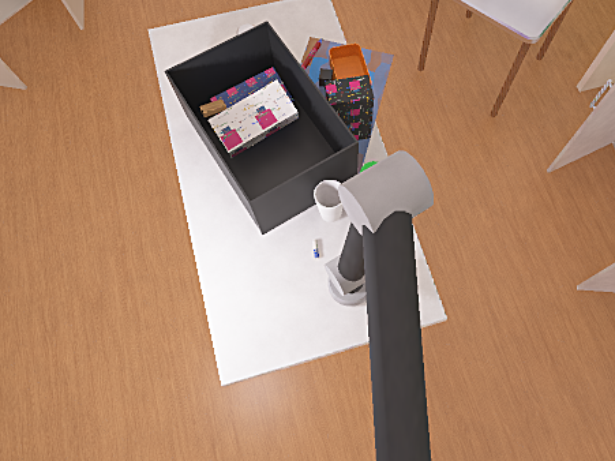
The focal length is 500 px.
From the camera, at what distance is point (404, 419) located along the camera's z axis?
489 mm

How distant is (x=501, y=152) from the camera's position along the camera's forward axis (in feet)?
6.659

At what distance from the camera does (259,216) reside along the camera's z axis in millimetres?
1079

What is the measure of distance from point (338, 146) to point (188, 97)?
0.381 m

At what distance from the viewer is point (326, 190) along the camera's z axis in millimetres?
1129

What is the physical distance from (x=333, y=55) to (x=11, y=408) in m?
1.587

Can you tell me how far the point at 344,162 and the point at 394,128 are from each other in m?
1.091

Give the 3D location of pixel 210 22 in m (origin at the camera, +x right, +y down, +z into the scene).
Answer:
(-0.258, -0.562, 1.413)

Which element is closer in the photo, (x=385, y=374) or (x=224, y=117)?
(x=385, y=374)

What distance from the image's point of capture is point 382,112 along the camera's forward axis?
2137mm

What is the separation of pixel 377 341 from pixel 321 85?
929mm

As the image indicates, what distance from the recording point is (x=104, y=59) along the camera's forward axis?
2328 millimetres

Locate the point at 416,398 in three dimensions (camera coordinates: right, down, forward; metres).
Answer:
(0.111, 0.172, 0.496)

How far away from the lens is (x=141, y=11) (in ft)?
7.935

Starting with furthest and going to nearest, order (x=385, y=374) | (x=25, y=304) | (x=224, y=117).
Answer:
(x=25, y=304)
(x=224, y=117)
(x=385, y=374)

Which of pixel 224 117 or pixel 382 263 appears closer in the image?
pixel 382 263

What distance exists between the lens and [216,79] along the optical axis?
4.078ft
